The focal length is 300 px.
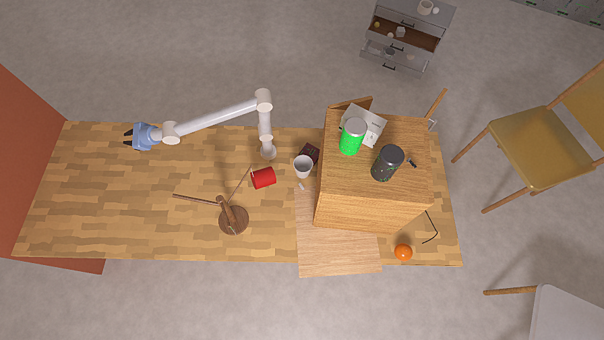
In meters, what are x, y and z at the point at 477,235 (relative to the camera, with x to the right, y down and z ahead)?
(1.095, 0.410, 1.895)

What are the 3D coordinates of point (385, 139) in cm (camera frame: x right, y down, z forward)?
(26.7, -9.8, 97.3)

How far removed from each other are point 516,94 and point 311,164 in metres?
2.034

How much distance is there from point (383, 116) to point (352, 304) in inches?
46.07

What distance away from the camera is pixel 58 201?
1.275 meters

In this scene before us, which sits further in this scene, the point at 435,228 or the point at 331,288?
the point at 331,288

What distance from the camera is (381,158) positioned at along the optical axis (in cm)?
81.4

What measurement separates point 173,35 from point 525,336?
3.189 meters

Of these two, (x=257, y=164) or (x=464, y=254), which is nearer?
(x=257, y=164)

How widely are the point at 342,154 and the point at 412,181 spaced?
0.747 ft

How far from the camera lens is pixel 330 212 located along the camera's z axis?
1.060 meters

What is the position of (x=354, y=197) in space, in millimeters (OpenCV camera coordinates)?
(154, 81, 898)

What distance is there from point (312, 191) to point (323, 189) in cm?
42.6

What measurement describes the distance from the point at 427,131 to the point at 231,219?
0.785 m

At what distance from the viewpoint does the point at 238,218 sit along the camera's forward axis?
125.1cm

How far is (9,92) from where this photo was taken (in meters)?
1.158

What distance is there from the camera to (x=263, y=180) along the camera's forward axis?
1.178 m

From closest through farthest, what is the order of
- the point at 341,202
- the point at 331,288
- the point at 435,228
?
the point at 341,202
the point at 435,228
the point at 331,288

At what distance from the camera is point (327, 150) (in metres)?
0.951

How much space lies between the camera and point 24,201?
4.050ft

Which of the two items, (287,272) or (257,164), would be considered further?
(287,272)

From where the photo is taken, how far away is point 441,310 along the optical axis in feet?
5.613

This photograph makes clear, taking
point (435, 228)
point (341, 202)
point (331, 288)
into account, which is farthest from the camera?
point (331, 288)
